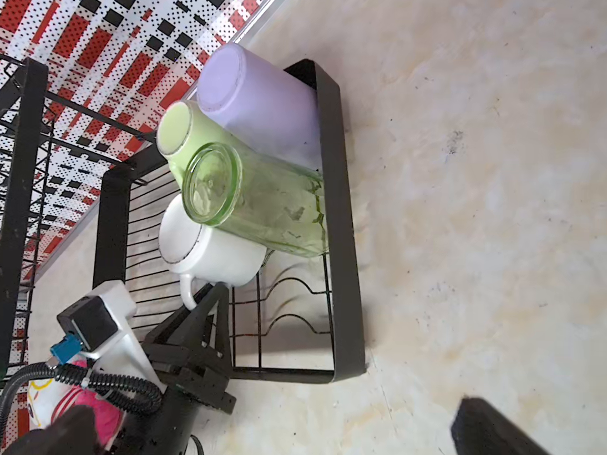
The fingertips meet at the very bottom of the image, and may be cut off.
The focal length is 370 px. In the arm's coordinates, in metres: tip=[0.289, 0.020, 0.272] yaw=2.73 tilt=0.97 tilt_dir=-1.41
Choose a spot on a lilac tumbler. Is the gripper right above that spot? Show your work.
Lilac tumbler: at (256, 102)
Spot straight below the gripper: (485, 379)
Gap right in the image ≈ -0.114 m
Gap up in the image ≈ 0.201 m
Image right, in the arm's axes = (cos(yaw), sin(yaw)) = (cos(2.73), sin(2.73)) = (-0.916, 0.400)
Image up, in the arm's axes = (-sin(yaw), cos(yaw)) = (-0.400, -0.916)
Move = gap right × image right + gap up × image up = -0.114 × (-0.916, 0.400) + 0.201 × (-0.400, -0.916) = (0.024, -0.230) m
Target = tip + move = (0.289, 0.020) + (0.024, -0.230) = (0.313, -0.210) m
Distance to move = √(0.024² + (-0.230)²) = 0.231 m
Lined up (within 0.02 m)? 0.231 ≥ 0.02, so no
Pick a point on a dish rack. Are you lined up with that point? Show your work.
Dish rack: at (344, 263)
Spot straight below the gripper: (485, 379)
Gap right in the image ≈ -0.093 m
Gap up in the image ≈ 0.089 m
Image right, in the arm's axes = (cos(yaw), sin(yaw)) = (cos(2.73), sin(2.73)) = (-0.916, 0.400)
Image up, in the arm's axes = (-sin(yaw), cos(yaw)) = (-0.400, -0.916)
Move = gap right × image right + gap up × image up = -0.093 × (-0.916, 0.400) + 0.089 × (-0.400, -0.916) = (0.050, -0.119) m
Target = tip + move = (0.289, 0.020) + (0.050, -0.119) = (0.339, -0.099) m
Distance to move = √(0.050² + (-0.119)²) = 0.129 m
Lined up (within 0.02 m)? 0.129 ≥ 0.02, so no
